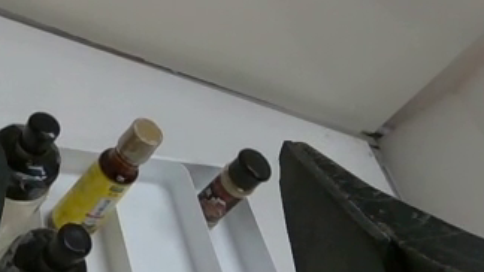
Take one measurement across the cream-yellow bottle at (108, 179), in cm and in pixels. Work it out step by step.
Actual span ≈ 3.6 cm
Opposite edges: (92, 165), (125, 193)
Apparent span = √((125 − 92)² + (193 − 165)²) = 43 px
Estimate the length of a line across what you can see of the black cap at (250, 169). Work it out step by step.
Actual span ≈ 4.0 cm
Opposite edges: (235, 184), (263, 157)
Apparent span = √((263 − 235)² + (184 − 157)²) = 39 px
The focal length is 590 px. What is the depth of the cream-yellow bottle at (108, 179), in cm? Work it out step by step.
Depth = focal length × actual span ÷ apparent span = 590 × 3.6 ÷ 43 = 49.4 cm
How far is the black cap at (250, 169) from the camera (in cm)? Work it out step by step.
Depth = focal length × actual span ÷ apparent span = 590 × 4.0 ÷ 39 = 60.5 cm
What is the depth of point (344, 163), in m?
0.945
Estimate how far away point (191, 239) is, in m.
0.619
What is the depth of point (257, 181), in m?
0.598
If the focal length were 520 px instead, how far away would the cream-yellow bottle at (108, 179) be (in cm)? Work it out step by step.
Depth = focal length × actual span ÷ apparent span = 520 × 3.6 ÷ 43 = 43.5 cm
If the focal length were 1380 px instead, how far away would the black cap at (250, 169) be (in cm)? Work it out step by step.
Depth = focal length × actual span ÷ apparent span = 1380 × 4.0 ÷ 39 = 141.5 cm
